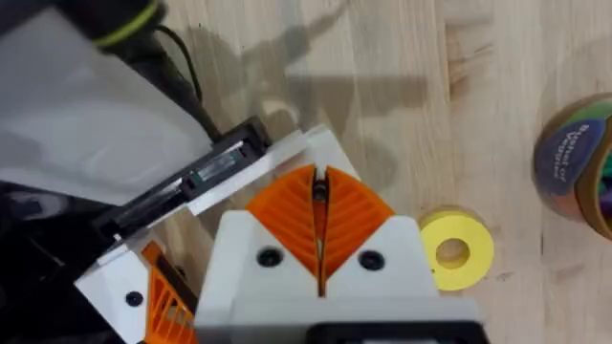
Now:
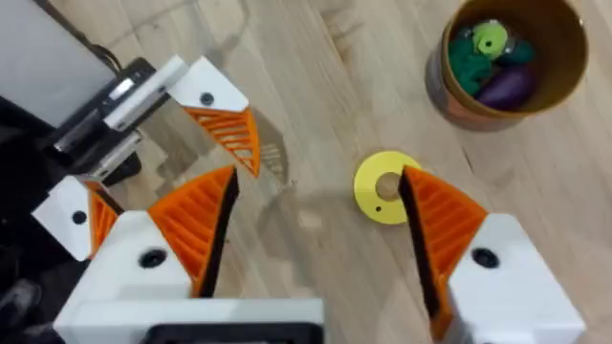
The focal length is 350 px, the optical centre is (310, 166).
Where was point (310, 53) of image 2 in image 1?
[415, 72]
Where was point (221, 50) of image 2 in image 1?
[306, 33]
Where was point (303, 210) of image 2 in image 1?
hidden
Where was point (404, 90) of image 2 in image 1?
[508, 149]
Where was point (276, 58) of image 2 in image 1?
[373, 66]
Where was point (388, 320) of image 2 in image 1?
out of view
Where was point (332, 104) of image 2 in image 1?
[420, 142]
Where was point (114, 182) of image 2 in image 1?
hidden
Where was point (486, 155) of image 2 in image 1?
[563, 243]
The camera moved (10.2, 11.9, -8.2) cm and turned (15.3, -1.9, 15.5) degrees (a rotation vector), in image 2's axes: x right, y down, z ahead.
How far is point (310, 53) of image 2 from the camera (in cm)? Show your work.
In image 1: (415, 72)
Lens distortion: small
Corrected for the turn = (415, 72) rotated by (-15.3, 1.9, -15.5) degrees = (407, 141)
Parallax in x = 407 − 310 = 97 px
Pixels from centre = 407 − 310 = 97 px
Depth = (focal length × move right − pixels from centre × move ahead) ÷ parallax = (350 × 10.2 − 97 × (-8.2)) ÷ 97 = (3570 − (-795.4)) ÷ 97 = 4365.4 ÷ 97 = 45.0 cm
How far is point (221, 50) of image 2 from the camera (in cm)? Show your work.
In image 1: (306, 33)
Lens distortion: small
Corrected for the turn = (306, 33) rotated by (-15.3, 1.9, -15.5) degrees = (296, 135)
Parallax in y = 135 − 50 = 85 px
Pixels from centre = 135 − 166 = -31 px
Depth = (focal length × move down − pixels from centre × move ahead) ÷ parallax = (350 × 11.9 − (-31) × (-8.2)) ÷ 85 = (4165 − 254.2) ÷ 85 = 3910.8 ÷ 85 = 46.0 cm
